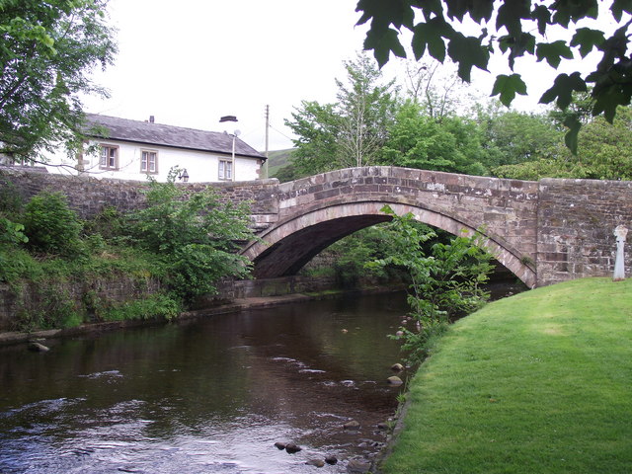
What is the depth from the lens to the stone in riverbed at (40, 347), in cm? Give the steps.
Opposite edges: (28, 345), (50, 349)
Actual size across the view ≈ 33.1 cm
Size in the image = √((50 − 28)² + (349 − 345)²) = 22 px
Focal length ≈ 600 px
Distance = focal length × actual size ÷ size in the image = 600 × 33.1 ÷ 22 = 902.7 cm
